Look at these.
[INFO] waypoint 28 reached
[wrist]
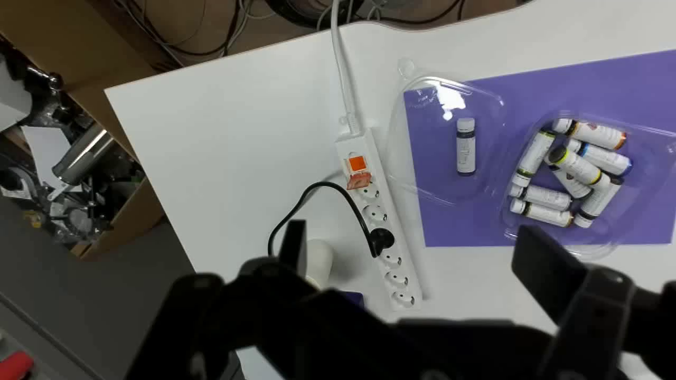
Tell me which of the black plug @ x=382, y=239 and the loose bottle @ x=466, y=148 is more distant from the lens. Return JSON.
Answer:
{"answer": "black plug"}
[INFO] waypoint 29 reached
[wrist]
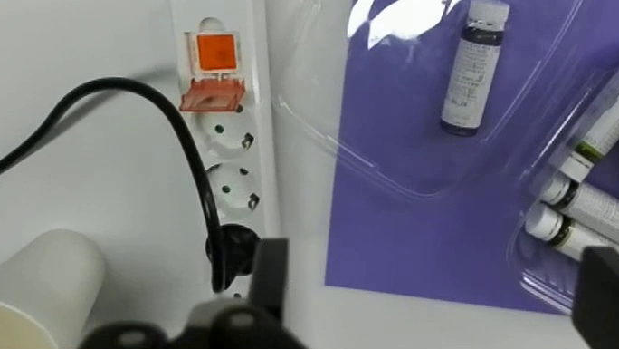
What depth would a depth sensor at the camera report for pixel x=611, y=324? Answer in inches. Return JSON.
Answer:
{"answer_in": 5.6}
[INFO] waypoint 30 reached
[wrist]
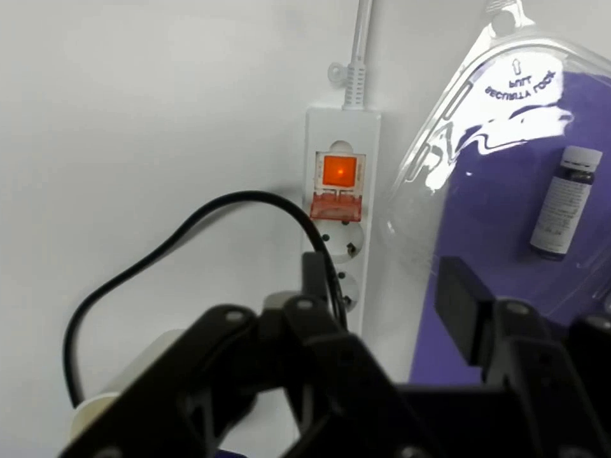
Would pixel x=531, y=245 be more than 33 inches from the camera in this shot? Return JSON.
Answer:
{"answer": false}
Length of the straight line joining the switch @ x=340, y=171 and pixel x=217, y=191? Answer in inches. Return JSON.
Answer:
{"answer_in": 4.1}
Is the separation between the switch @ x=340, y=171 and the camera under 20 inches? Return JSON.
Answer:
{"answer": true}
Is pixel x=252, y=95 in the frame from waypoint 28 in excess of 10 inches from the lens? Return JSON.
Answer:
{"answer": true}
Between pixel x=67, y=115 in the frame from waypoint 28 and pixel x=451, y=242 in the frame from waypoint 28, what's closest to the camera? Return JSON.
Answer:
{"answer": "pixel x=451, y=242 in the frame from waypoint 28"}
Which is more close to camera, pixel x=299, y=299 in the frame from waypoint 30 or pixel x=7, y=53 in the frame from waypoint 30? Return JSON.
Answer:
{"answer": "pixel x=299, y=299 in the frame from waypoint 30"}
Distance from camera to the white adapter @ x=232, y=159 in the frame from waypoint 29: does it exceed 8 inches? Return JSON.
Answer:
{"answer": true}
